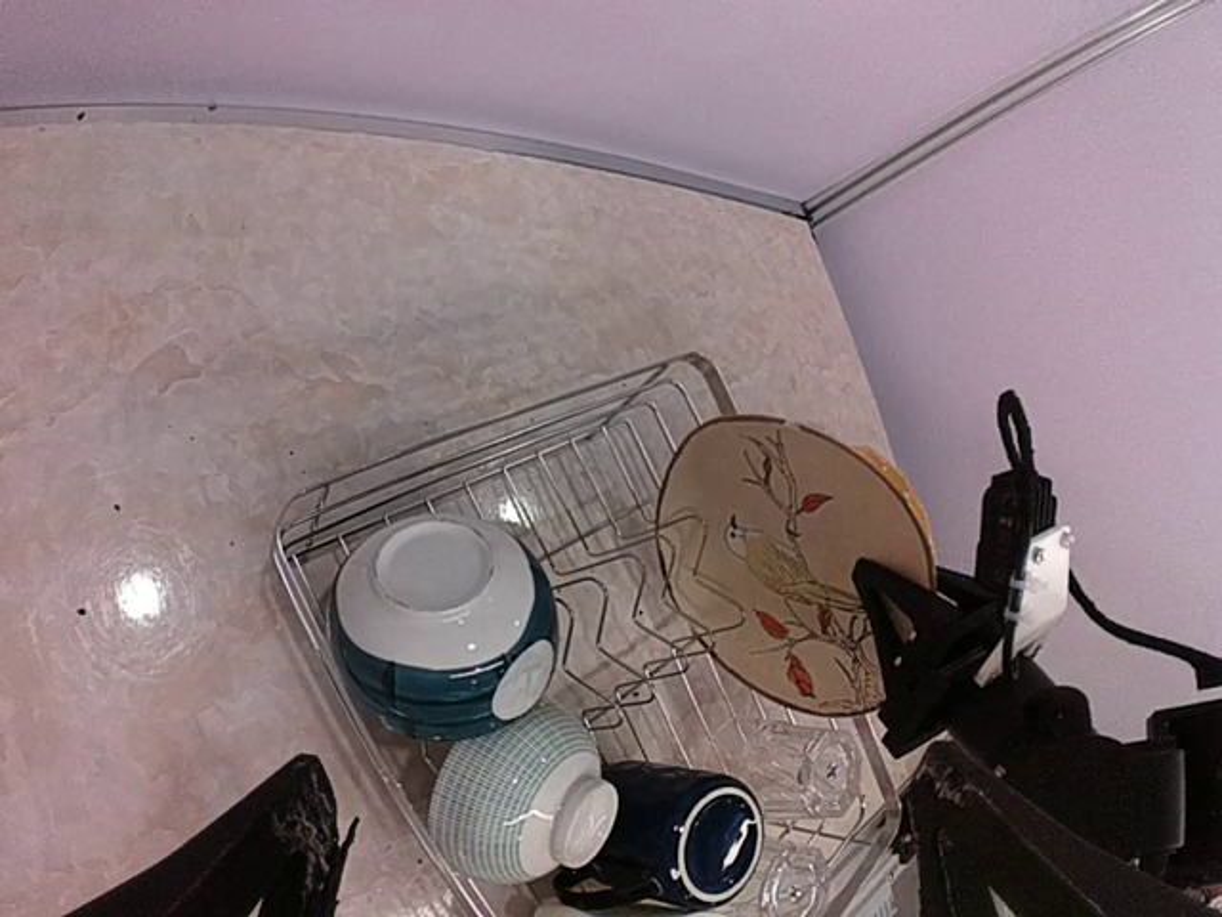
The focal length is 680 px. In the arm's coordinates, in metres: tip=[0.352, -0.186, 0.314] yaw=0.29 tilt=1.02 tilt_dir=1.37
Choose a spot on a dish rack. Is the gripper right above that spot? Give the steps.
Dish rack: pixel (566, 469)
Spot straight below the gripper: (280, 730)
Error right in the picture ≈ 0.185 m
Error up in the picture ≈ 0.193 m
Picture right, in the arm's axes = (cos(yaw), sin(yaw)) = (cos(0.29), sin(0.29)) = (0.958, 0.286)
Picture up, in the arm's axes = (-sin(yaw), cos(yaw)) = (-0.286, 0.958)
Move = error right × picture right + error up × picture up = 0.185 × (0.958, 0.286) + 0.193 × (-0.286, 0.958) = (0.122, 0.238) m
Target = tip + move = (0.352, -0.186) + (0.122, 0.238) = (0.474, 0.052) m
Distance to move = √(0.122² + 0.238²) = 0.267 m
Lined up (within 0.02 m)? 0.267 ≥ 0.02, so no
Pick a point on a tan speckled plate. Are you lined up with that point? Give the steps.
Tan speckled plate: pixel (770, 507)
Spot straight below the gripper: (280, 730)
Error right in the picture ≈ 0.232 m
Error up in the picture ≈ 0.132 m
Picture right, in the arm's axes = (cos(yaw), sin(yaw)) = (cos(0.29), sin(0.29)) = (0.958, 0.286)
Picture up, in the arm's axes = (-sin(yaw), cos(yaw)) = (-0.286, 0.958)
Move = error right × picture right + error up × picture up = 0.232 × (0.958, 0.286) + 0.132 × (-0.286, 0.958) = (0.185, 0.193) m
Target = tip + move = (0.352, -0.186) + (0.185, 0.193) = (0.537, 0.007) m
Distance to move = √(0.185² + 0.193²) = 0.267 m
Lined up (within 0.02 m)? 0.267 ≥ 0.02, so no
